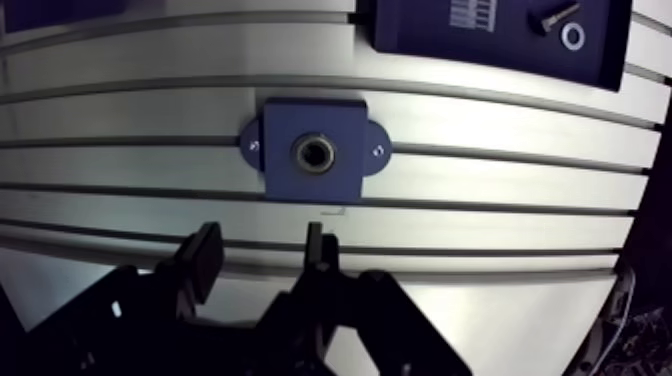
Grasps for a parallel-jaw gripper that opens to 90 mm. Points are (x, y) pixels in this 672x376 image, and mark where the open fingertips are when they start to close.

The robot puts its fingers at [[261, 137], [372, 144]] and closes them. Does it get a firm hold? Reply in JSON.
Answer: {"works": true}

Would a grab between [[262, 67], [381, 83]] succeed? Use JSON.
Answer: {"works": false, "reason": "misses"}

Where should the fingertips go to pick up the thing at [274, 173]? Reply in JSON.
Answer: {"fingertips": [[259, 144], [374, 148]]}

